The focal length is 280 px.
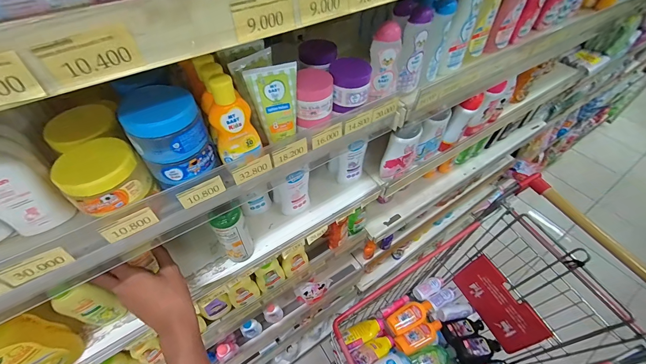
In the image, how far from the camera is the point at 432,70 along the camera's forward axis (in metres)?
0.495

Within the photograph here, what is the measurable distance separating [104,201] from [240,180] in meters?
0.139

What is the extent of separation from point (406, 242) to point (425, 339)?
0.394m

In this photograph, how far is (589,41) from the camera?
103.1 cm

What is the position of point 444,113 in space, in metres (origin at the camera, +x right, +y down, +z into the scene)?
(0.250, -0.141, 0.579)

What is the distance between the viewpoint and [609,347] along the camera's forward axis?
2.179 ft

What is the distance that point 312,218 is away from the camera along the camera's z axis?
22.78 inches

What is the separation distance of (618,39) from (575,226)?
83.4cm

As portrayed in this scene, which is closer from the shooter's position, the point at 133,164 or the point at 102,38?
the point at 102,38

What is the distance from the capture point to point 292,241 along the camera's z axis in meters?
0.561

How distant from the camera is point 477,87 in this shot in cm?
72.5

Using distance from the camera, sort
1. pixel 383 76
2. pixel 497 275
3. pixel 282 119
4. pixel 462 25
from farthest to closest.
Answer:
pixel 497 275, pixel 462 25, pixel 383 76, pixel 282 119

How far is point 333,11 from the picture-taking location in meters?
0.251

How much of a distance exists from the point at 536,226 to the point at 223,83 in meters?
0.845

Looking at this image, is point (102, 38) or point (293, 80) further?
point (293, 80)

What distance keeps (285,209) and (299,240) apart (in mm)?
69

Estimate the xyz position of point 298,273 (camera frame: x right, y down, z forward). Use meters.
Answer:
(-0.061, 0.225, 0.694)

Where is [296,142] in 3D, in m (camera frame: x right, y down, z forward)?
(-0.035, -0.052, 0.377)

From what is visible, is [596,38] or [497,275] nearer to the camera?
[497,275]

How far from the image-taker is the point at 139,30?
18.2 cm

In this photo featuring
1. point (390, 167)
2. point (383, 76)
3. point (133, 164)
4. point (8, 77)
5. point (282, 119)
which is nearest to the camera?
point (8, 77)

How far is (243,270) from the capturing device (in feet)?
1.682

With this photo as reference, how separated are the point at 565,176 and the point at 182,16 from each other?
281.5 cm
